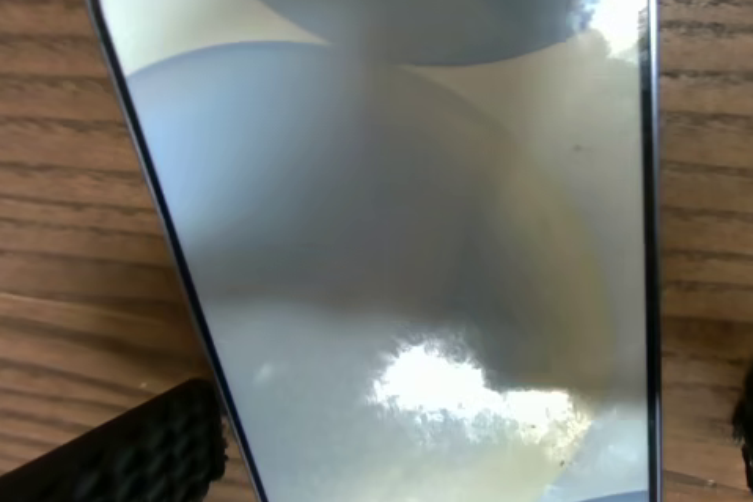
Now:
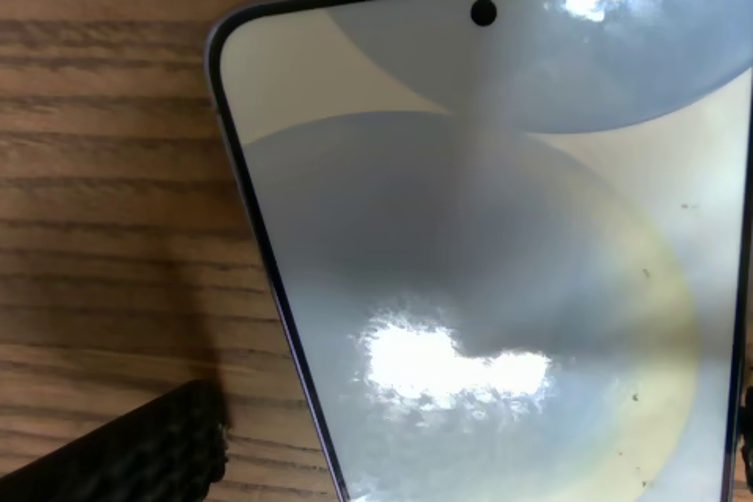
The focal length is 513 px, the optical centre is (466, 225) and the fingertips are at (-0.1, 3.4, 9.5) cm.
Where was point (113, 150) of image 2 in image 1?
[18, 87]
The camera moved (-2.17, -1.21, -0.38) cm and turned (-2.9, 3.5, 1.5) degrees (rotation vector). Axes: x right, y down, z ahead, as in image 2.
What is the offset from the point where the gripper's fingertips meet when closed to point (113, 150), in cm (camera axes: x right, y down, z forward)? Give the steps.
In image 1: (18, 87)
Lens distortion: small
Corrected for the turn = (18, 87) rotated by (2.9, -3.5, -1.5) degrees = (-52, 63)
Disparity in x = -52 − 113 = -165 px
Pixels from centre = -52 − 466 = -518 px
Depth = (focal length × move right − pixels from centre × move ahead) / disparity = (513 × (-2.17) − (-518) × (-0.38)) / (-165) = (-1113.21 − 196.84) / (-165) = -1310.05 / (-165) = 7.9 cm
Right of the camera = (x − centre x) × depth / focal length = (113 − 466) × 7.9 / 513 = -5.4 cm
Down from the camera = (y − centre y) × depth / focal length = (150 − 225) × 7.9 / 513 = -1.2 cm
From the fingertips = (right, down, depth) − fingertips = (-5.4, -1.2, 7.9) − (-0.1, 3.4, 9.5) = (-5.3, -4.6, -1.6) cm
Would closing now pinch that exact spot? no
